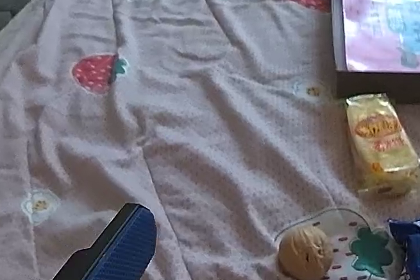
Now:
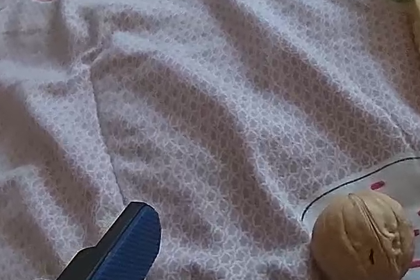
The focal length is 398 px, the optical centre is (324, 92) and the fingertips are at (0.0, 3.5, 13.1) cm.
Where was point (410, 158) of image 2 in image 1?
[334, 209]
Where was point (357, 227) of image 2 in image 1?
[299, 242]
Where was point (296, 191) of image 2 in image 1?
[271, 226]
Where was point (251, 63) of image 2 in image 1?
[246, 152]
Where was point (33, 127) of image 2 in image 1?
[111, 187]
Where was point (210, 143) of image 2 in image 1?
[223, 199]
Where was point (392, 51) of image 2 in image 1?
[333, 143]
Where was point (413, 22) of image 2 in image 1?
[346, 124]
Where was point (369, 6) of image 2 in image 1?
[321, 112]
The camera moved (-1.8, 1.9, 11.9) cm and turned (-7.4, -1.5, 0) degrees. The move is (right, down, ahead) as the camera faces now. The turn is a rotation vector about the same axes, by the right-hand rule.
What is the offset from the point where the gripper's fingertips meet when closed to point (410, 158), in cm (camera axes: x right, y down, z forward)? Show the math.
Match in image 1: (334, 209)
Lens distortion: small
With the camera's turn undone = (334, 209) rotated by (7.4, 1.5, 0) degrees = (344, 155)
Disparity in x = 344 - 410 = -66 px
Pixels from centre = 344 - 324 = 20 px
Depth = (focal length · move right - pixels from centre · move ahead) / disparity = (398 · (-1.8) - 20 · 11.9) / (-66) = (-716.4 - 238) / (-66) = -954.4 / (-66) = 14.5 cm
Right of the camera = (x - centre x) · depth / focal length = (410 - 324) · 14.5 / 398 = 3.1 cm
Down from the camera = (y - centre y) · depth / focal length = (158 - 92) · 14.5 / 398 = 2.4 cm
From the fingertips = (right, down, depth) - fingertips = (3.1, 2.4, 14.5) - (0.0, 3.5, 13.1) = (3.1, -1.1, 1.4) cm
Would closing now pinch that exact spot? no
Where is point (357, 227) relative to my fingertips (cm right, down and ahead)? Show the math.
Match in image 1: (299, 242)
Lens distortion: too large to triangulate
Depth by eye ≈ 11.3 cm
Right of the camera ≈ 1.0 cm
Down from the camera ≈ 4.0 cm
From the fingertips = (right, down, depth) - fingertips = (1.0, 4.0, 11.3) - (0.0, 3.5, 13.1) = (1.0, 0.5, -1.8) cm
Would closing now pinch that exact spot? yes
